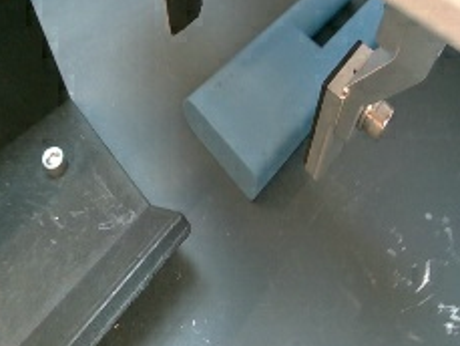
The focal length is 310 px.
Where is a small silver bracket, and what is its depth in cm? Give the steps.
Position in the image: (354, 99)
Opposite edges: (336, 76), (390, 118)
Size in pixels = √((390 − 336)² + (118 − 76)²) = 68 px
Actual size ≈ 2.0 cm
Distance = focal length × actual size ÷ size in pixels = 310 × 2.0 ÷ 68 = 9.1 cm
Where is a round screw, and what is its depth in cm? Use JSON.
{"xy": [53, 159], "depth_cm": 14.9}
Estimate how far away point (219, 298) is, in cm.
13.5
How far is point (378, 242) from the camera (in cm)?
15.0
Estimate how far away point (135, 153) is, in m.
0.166
